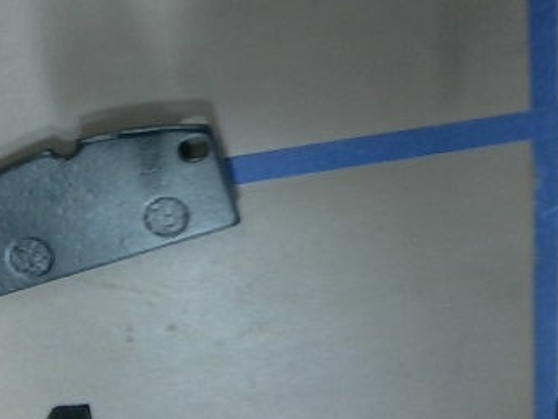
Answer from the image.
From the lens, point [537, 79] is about 0.25 metres away.
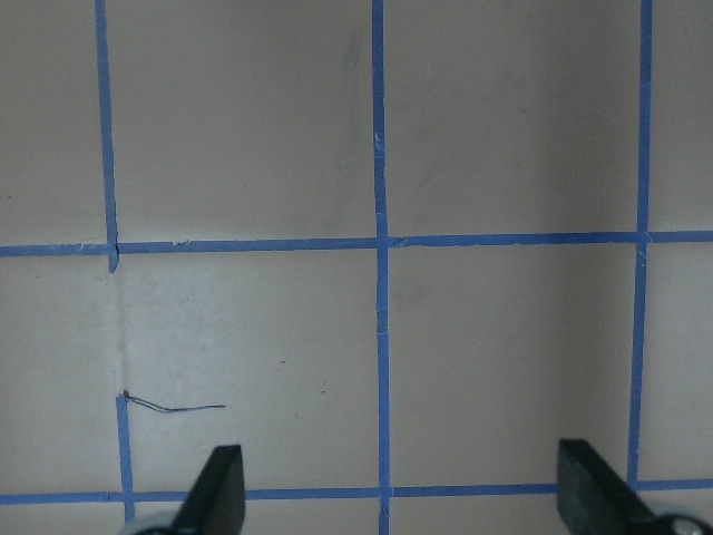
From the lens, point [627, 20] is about 0.45 metres away.
